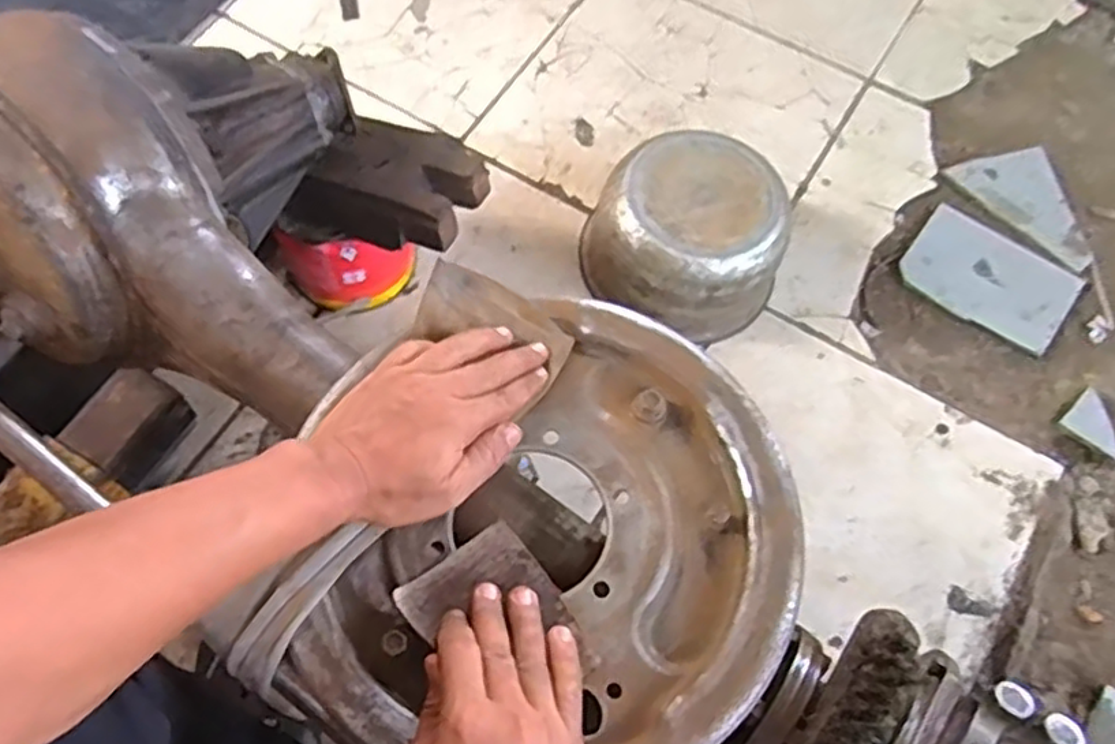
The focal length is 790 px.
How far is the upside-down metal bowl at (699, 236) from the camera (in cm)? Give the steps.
Endpoints: (737, 139), (653, 319)
Physical size ~ 22.9 cm
Size in pixels = sqrt((737 - 653)**2 + (319 - 139)**2) = 199 px
Distance = focal length * physical size / size in pixels = 790 * 22.9 / 199 = 90.9 cm
